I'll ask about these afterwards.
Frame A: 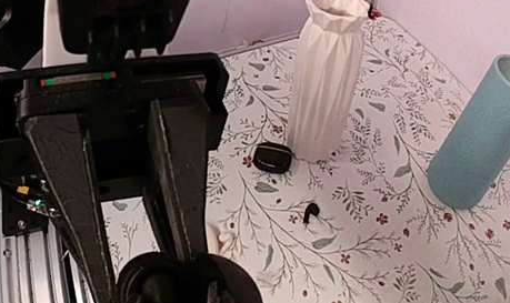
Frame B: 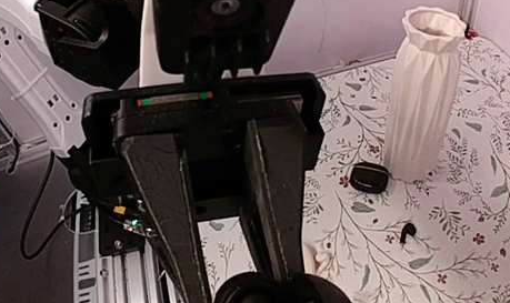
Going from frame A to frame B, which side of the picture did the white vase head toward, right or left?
Right
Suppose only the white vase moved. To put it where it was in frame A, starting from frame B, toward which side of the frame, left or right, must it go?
Left
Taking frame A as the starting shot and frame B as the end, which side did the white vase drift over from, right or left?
Left
